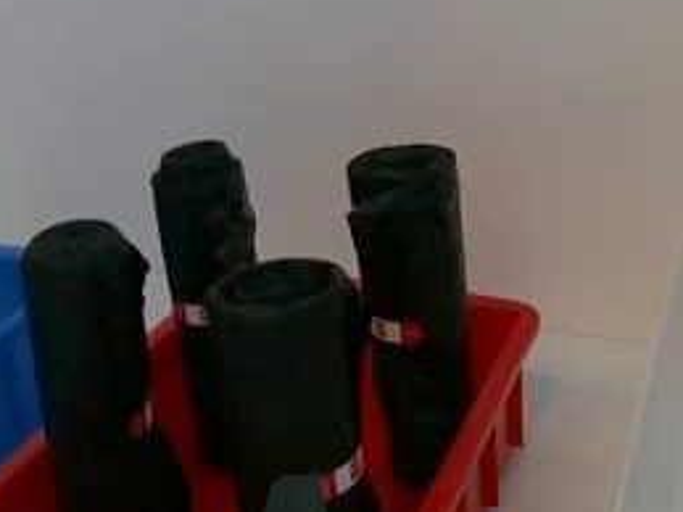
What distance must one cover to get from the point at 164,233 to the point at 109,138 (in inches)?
9.61

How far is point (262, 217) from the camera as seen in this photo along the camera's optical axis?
0.682 meters

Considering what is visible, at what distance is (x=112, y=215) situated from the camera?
73.3 cm

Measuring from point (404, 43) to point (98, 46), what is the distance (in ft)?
0.679

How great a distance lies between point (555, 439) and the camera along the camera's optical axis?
533mm

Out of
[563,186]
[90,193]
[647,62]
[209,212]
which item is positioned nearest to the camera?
[209,212]

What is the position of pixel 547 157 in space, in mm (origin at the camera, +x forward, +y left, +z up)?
(577, -116, 56)

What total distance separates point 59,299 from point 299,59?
279 millimetres

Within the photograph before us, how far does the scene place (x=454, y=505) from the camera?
1.300ft

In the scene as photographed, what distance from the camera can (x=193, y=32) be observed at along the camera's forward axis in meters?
0.641

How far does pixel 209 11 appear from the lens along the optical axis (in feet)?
2.064

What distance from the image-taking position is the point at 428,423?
0.476 meters

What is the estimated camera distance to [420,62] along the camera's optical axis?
1.916ft

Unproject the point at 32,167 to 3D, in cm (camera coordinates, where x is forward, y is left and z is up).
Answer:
(74.3, 20.5, 6.2)

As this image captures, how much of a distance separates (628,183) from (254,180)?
0.239 m

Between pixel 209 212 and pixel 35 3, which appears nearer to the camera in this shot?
pixel 209 212

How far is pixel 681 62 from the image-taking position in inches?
20.42

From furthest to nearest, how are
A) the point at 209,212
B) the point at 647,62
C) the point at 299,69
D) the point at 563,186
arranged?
the point at 299,69, the point at 563,186, the point at 647,62, the point at 209,212

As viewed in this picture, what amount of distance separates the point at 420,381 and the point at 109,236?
153 millimetres

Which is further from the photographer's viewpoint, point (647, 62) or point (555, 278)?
point (555, 278)

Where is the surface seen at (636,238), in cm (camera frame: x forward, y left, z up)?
(57.7, -16.8, 0.9)

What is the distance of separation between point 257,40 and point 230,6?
2.5cm
